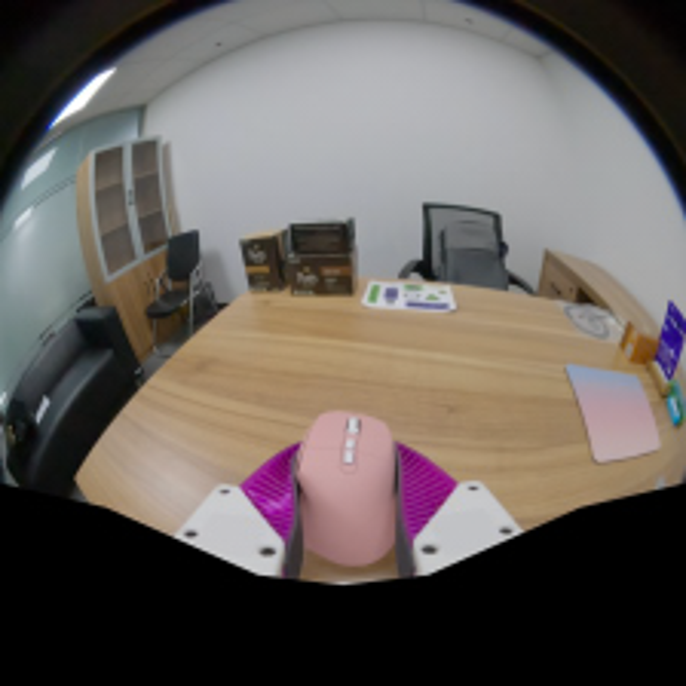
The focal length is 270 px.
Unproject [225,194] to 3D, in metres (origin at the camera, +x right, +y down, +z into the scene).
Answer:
(-0.940, -1.173, 1.739)

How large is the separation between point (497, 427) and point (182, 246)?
2.27m

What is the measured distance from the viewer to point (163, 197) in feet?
5.49

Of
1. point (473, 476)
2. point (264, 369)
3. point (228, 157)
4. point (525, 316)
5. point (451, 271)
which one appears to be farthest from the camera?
point (228, 157)

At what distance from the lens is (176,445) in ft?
0.92

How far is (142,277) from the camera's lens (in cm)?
166.1

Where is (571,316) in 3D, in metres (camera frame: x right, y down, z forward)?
(0.566, -0.063, 0.477)

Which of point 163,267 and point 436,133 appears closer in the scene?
point 436,133

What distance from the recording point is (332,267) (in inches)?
22.51

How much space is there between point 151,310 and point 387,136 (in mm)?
2107

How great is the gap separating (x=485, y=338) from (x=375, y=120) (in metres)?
1.61

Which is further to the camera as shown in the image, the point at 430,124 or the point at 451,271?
the point at 430,124

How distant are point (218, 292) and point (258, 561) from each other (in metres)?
2.56

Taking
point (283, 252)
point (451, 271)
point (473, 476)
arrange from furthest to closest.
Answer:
point (451, 271)
point (283, 252)
point (473, 476)

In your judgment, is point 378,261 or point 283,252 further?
point 378,261

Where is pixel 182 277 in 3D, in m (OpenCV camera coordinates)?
(-1.314, -0.530, 1.852)

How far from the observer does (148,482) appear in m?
0.23

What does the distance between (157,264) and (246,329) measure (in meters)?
2.01

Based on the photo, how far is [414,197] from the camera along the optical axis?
148.6 cm

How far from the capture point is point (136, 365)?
1.36 meters

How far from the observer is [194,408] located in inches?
13.33

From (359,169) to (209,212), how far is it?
4.219 ft

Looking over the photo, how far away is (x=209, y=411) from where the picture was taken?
1.097 feet
